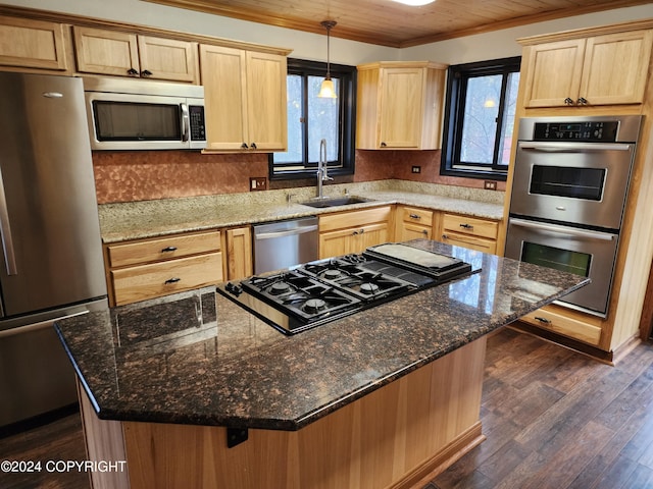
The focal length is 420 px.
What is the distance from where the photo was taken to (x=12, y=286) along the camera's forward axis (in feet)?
7.10

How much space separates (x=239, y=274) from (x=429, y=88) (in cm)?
261

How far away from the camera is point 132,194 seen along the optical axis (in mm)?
3180

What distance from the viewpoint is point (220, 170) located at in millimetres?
3604

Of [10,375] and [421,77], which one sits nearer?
[10,375]

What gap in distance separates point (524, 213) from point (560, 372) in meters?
1.17

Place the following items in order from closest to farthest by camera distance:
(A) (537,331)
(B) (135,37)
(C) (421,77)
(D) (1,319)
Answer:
1. (D) (1,319)
2. (B) (135,37)
3. (A) (537,331)
4. (C) (421,77)

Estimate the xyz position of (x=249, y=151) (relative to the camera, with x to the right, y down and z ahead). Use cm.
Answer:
(-62, -75, 338)

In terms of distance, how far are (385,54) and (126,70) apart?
9.44 feet

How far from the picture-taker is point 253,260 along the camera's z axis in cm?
323

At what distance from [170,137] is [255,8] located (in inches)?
54.3

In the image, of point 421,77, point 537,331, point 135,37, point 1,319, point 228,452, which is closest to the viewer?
point 228,452

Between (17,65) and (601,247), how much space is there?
3768mm

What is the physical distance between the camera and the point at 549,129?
3002mm

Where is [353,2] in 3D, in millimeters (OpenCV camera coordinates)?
(207, -1851, 3217)

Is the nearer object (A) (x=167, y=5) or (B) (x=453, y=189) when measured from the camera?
(A) (x=167, y=5)

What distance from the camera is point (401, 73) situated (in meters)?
4.11

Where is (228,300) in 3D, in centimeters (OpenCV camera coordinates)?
(-37, 21, 159)

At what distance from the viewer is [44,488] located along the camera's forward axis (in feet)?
6.33

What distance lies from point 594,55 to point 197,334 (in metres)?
2.99

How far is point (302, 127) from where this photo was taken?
417 cm

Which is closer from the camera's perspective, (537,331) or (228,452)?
(228,452)

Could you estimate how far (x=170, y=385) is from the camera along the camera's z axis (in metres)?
1.03
